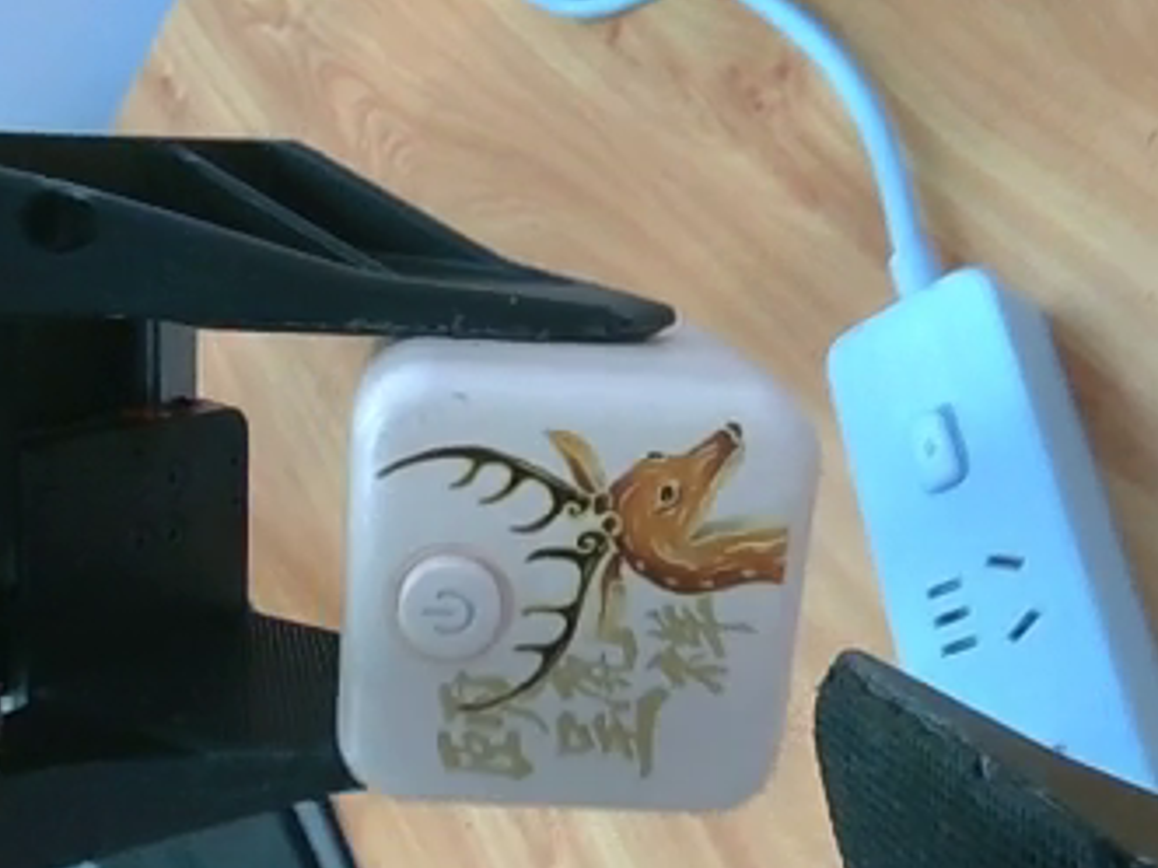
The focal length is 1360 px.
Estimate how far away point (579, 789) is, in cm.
17.0
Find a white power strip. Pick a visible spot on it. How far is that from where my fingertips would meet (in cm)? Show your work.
Where the fingertips would meet: pixel (412, 694), depth ≈ 14.9 cm
White power strip: pixel (1002, 565), depth ≈ 27.4 cm
Forward = object depth − fingertip depth = 27.4 − 14.9 = 12.5 cm
Right of the fingertips ≈ 11.9 cm
Down from the fingertips ≈ -0.9 cm
Distance = √(forward² + right² + down²) = √(12.5² + 11.9² + (-0.9)²) = 17.3 cm
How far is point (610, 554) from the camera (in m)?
0.162
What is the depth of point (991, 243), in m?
0.320
